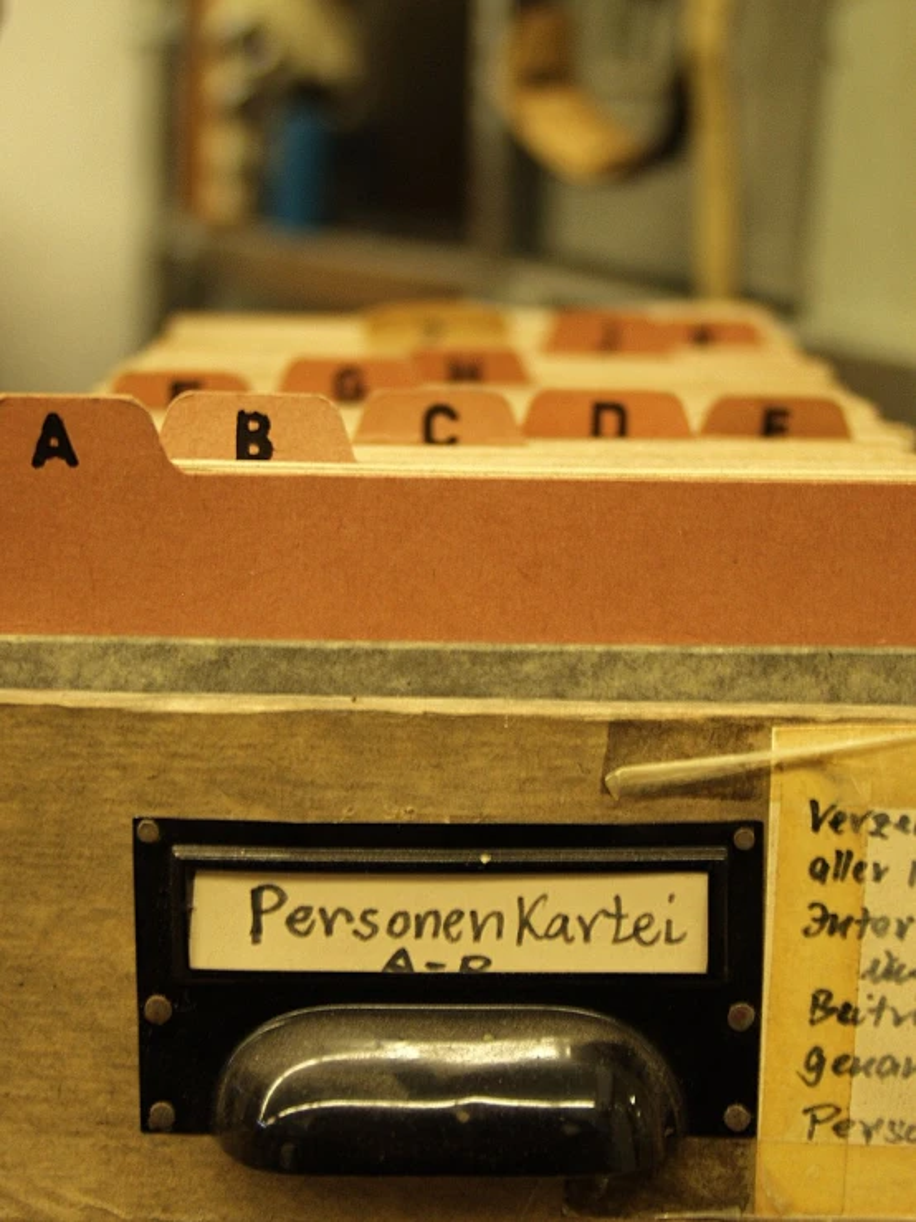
How long is the dark metal drawer pull handle please?
Estimated 66 millimeters.
How long is the tan paper card at (452, 923) please?
Estimated 75 millimeters.
